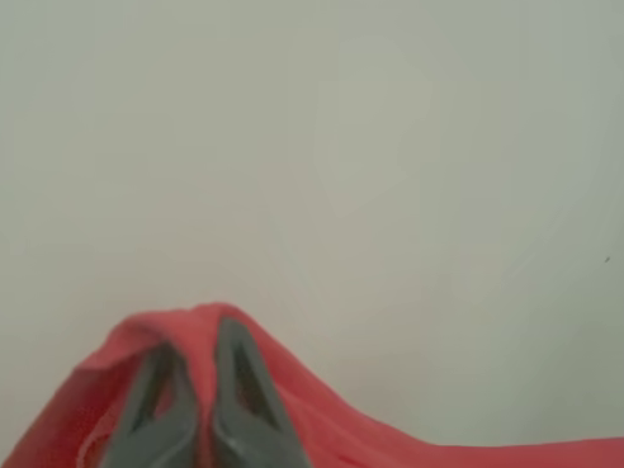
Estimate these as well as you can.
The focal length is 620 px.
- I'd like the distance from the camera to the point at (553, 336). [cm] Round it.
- 60 cm
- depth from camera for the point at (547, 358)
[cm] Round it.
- 61 cm
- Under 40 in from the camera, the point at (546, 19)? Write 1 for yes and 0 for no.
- 1
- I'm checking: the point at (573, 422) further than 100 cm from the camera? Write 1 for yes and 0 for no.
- 0
